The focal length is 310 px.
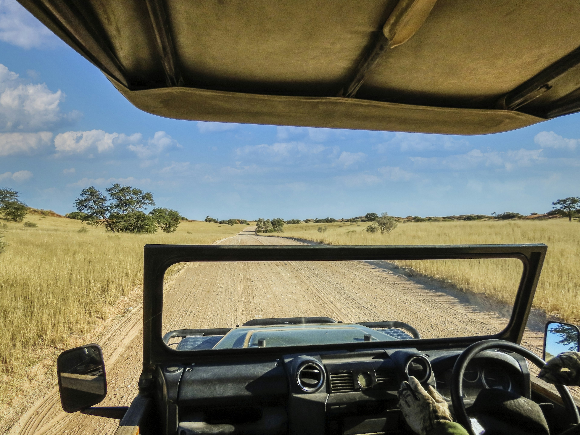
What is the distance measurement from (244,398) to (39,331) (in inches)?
175

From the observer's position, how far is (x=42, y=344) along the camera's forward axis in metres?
4.11

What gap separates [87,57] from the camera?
1363 mm

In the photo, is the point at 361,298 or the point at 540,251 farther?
the point at 361,298

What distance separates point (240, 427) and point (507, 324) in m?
1.54

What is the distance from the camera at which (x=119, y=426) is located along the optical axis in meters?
1.09

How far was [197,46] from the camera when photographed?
1438mm

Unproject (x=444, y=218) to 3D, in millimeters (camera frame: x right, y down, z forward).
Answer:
(26444, 116, 52250)

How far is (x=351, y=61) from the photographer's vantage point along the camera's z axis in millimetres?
1547

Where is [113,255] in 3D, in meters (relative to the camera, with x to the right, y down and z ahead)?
(-5.33, 1.16, 9.23)

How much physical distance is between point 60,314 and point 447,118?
18.9 feet

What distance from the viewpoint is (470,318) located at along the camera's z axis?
1.94m

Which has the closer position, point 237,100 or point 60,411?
point 237,100

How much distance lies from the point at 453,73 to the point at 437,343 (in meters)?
1.49

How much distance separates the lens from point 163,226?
141ft

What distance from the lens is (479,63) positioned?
1.57m

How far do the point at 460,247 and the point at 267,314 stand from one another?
1312 millimetres

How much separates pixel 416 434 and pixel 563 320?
203 inches

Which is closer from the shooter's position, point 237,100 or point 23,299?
point 237,100

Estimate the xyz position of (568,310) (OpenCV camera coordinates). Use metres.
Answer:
(4.42, 1.47, 4.85)

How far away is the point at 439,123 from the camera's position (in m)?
2.09

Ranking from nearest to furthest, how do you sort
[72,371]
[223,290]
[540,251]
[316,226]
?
[72,371] → [540,251] → [223,290] → [316,226]

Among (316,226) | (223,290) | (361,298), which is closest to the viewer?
(361,298)
